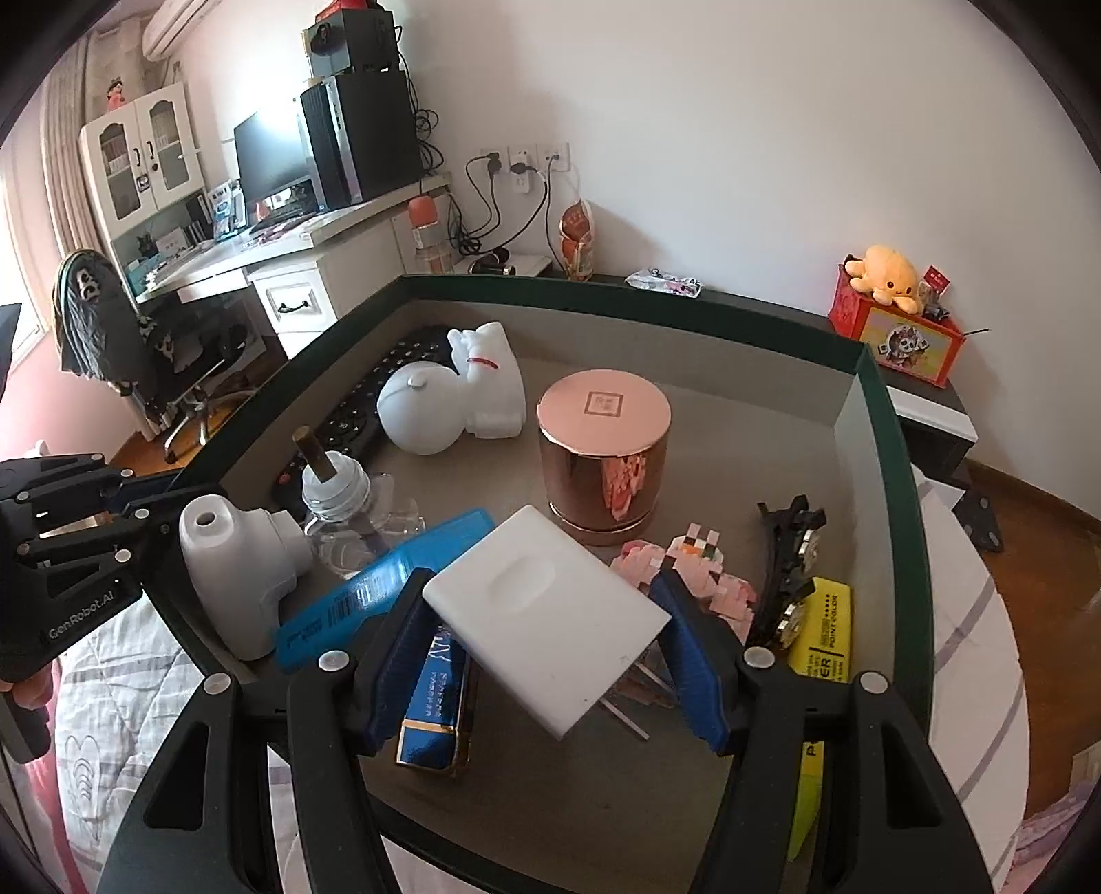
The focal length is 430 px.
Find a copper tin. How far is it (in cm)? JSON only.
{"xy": [602, 420], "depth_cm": 13.7}
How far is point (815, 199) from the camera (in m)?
0.712
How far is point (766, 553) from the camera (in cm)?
15.2
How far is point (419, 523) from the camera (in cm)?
15.5
